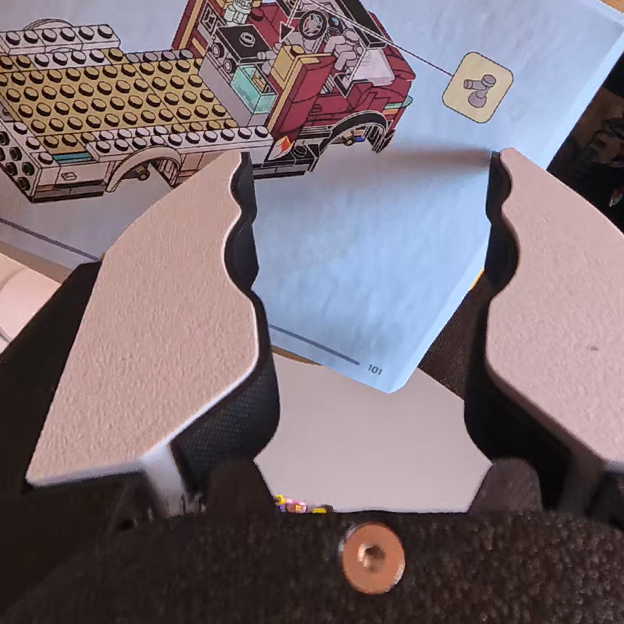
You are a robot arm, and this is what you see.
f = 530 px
(1) What's the camera depth reading for point (491,266)?
(A) 0.07m
(B) 0.10m
(C) 0.04m
(D) 0.16m
Solution: B
(2) How far away from the viewer does point (467,475) sit?
(A) 0.35m
(B) 0.65m
Solution: A
(3) Camera distance of point (242,404)?
(A) 0.02m
(B) 0.16m
(C) 0.04m
(D) 0.08m
Solution: D
(4) Is point (160,497) nearer to the point the photo was taken from than point (147,62)?
(A) Yes
(B) No
Solution: A
(5) Report the depth value at point (75,200).
(A) 0.10m
(B) 0.16m
(C) 0.06m
Solution: B
